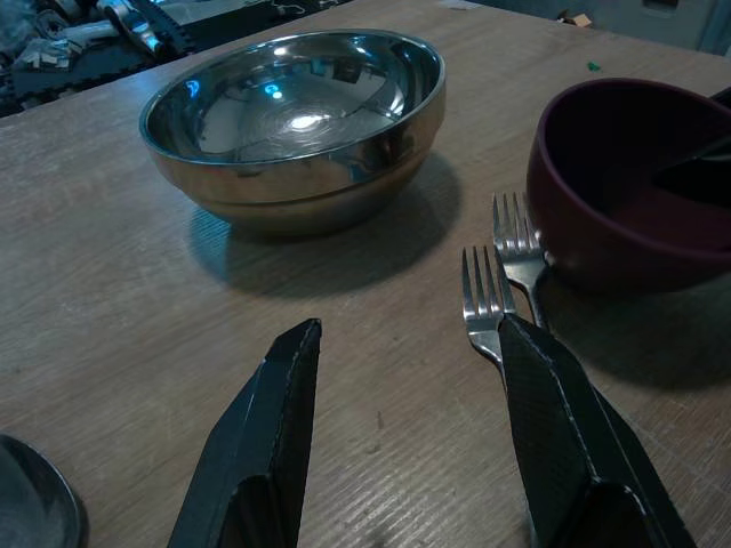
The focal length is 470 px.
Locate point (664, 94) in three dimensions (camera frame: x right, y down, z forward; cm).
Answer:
(12.5, -7.5, 19.8)

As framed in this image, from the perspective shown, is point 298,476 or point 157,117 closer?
point 298,476

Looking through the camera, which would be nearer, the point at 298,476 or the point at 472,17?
the point at 298,476

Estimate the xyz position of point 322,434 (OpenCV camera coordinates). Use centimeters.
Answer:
(-1.8, 6.2, 18.0)

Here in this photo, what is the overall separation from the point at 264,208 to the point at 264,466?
172 mm

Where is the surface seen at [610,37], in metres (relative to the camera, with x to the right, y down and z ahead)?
(0.214, -0.209, 0.415)

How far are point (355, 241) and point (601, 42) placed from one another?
0.320 m

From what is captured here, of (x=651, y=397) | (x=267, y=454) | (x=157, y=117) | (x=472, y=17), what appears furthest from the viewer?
(x=472, y=17)

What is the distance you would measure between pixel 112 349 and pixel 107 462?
5.8 centimetres

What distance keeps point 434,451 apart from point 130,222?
9.31 inches

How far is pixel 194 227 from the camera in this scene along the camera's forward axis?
281 millimetres

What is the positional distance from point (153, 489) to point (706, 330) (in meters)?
0.227

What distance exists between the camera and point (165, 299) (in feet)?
0.799

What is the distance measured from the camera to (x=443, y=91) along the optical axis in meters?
0.242

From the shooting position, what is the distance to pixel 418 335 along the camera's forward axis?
208mm

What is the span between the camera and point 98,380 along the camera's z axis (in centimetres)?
21.2

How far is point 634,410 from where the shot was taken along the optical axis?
0.566ft

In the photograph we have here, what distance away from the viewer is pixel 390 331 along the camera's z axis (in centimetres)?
21.0

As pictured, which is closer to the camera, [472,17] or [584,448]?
[584,448]

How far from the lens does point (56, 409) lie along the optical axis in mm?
203

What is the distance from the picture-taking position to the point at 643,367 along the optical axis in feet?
0.604

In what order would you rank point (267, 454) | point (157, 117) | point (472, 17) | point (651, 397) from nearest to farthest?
point (267, 454)
point (651, 397)
point (157, 117)
point (472, 17)

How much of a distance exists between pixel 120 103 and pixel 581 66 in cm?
41.1
